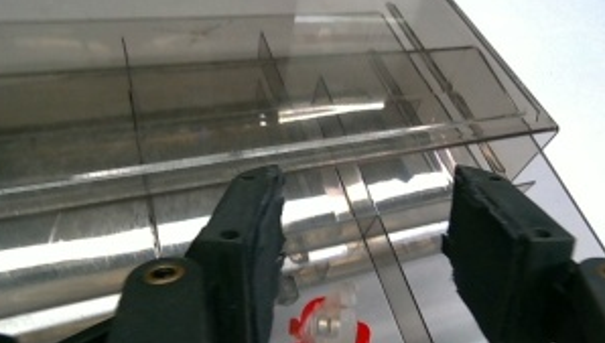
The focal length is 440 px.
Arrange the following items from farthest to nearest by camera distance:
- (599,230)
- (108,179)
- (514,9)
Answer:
(514,9), (599,230), (108,179)

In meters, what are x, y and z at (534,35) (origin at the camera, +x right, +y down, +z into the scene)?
(0.218, -0.127, 0.403)

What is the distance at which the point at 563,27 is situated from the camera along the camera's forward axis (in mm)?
423

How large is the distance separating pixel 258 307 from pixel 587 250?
0.413 feet

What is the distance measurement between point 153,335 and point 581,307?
0.213 feet

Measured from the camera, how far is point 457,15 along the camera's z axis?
202 millimetres

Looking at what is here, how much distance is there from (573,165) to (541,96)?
0.071 m

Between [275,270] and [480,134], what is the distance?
0.099 m

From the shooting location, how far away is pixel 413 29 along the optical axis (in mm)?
236

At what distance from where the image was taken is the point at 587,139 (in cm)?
32.7

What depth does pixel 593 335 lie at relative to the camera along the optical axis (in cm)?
6.0

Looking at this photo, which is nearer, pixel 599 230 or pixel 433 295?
pixel 433 295

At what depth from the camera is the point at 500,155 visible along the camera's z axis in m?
0.177

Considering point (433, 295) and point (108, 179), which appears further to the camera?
point (433, 295)

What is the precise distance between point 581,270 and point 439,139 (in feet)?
0.288

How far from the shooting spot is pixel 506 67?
183 mm

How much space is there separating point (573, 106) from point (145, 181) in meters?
0.353

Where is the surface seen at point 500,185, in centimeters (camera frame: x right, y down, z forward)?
(4.4, 0.3, 9.5)

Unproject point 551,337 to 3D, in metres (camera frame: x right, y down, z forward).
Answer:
(0.046, 0.031, 0.077)

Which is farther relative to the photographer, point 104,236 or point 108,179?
point 104,236

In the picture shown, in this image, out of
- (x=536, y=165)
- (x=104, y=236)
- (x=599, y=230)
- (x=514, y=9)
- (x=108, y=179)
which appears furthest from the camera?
(x=514, y=9)

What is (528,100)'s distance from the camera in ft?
0.565

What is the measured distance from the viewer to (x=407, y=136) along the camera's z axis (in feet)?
0.491
